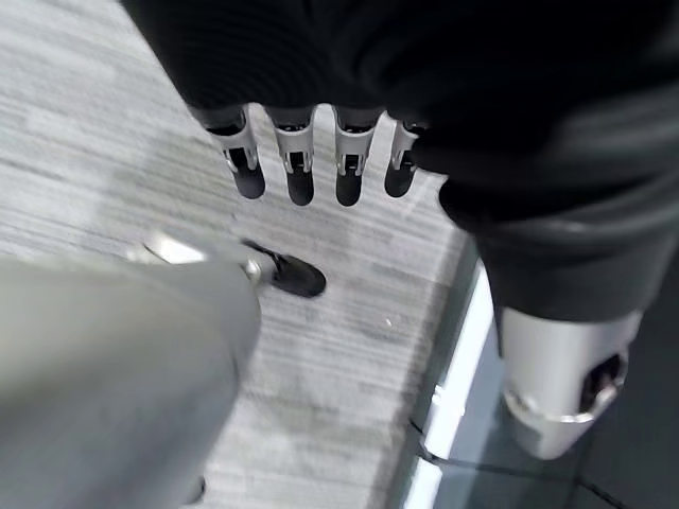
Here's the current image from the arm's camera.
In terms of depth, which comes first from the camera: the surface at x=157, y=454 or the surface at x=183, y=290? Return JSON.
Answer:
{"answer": "surface at x=157, y=454"}
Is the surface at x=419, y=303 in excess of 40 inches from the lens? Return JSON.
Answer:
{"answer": false}
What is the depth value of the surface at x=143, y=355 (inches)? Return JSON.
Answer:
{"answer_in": 5.1}
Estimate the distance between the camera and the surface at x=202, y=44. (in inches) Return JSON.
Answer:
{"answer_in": 2.7}
